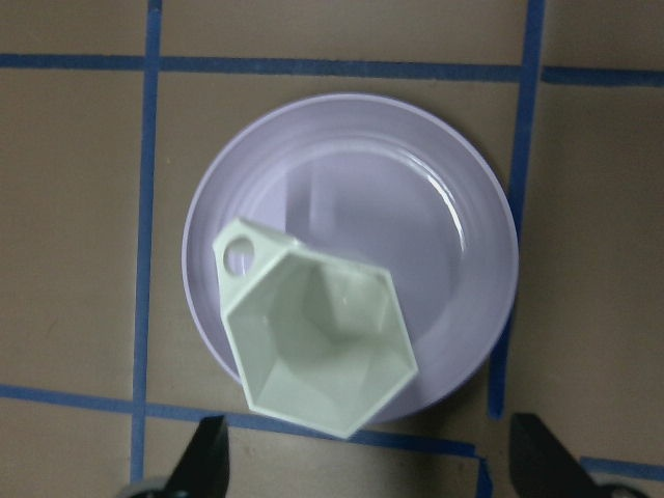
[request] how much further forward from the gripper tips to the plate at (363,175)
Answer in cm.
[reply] 14.5 cm
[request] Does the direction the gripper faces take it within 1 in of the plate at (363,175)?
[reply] No
